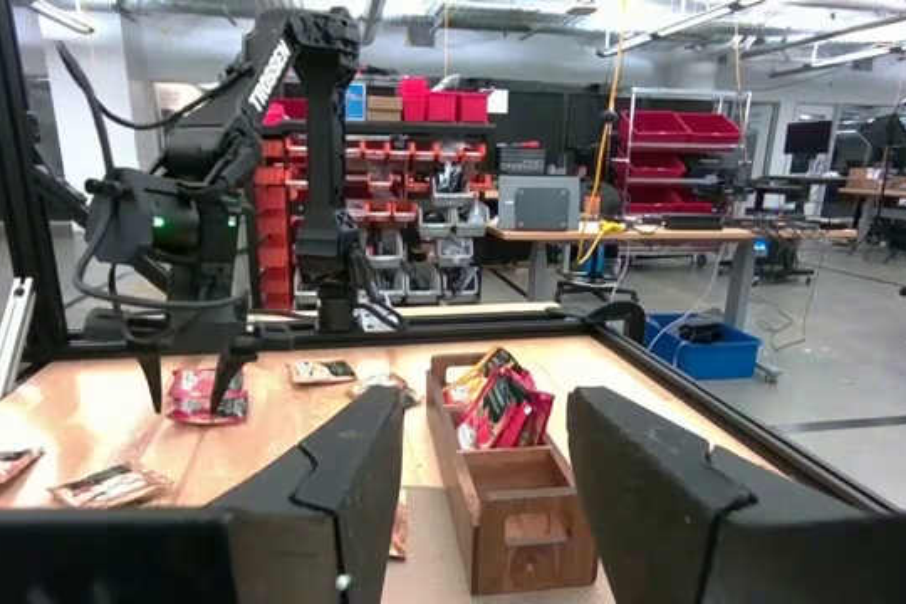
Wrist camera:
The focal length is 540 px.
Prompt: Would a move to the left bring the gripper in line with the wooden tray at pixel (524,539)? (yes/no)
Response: No

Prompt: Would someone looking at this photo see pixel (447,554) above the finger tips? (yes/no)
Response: No

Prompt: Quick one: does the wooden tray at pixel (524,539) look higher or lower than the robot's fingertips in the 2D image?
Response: Lower

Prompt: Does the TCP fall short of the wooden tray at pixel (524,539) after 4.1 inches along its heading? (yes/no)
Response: Yes

